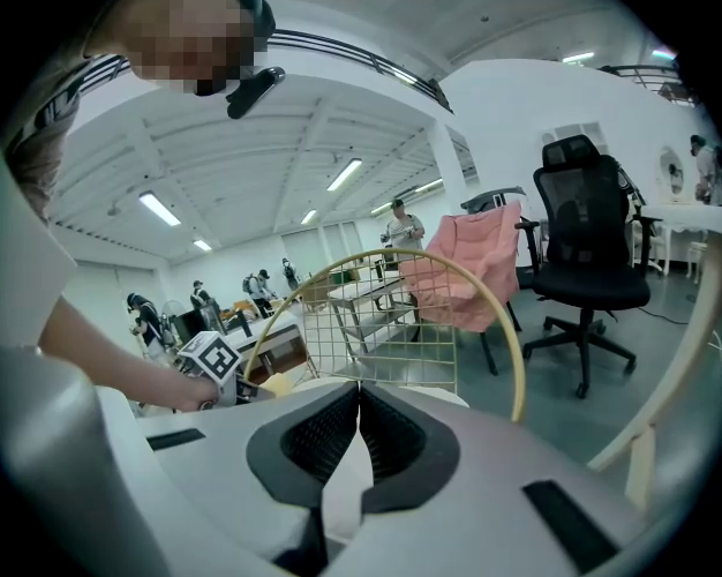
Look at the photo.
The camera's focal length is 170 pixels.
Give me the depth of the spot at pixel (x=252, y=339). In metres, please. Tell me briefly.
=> It's roughly 0.89 m from the lens.
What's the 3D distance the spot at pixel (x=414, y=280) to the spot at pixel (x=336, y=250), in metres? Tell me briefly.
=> They're about 4.52 m apart.
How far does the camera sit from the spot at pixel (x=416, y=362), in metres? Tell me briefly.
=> 1.03 m or so.
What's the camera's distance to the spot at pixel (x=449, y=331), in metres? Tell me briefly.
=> Around 1.26 m.
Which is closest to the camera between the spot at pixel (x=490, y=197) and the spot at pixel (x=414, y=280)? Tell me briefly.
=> That's the spot at pixel (x=414, y=280).
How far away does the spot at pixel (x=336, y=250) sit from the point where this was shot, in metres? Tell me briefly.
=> 5.31 m from the camera.
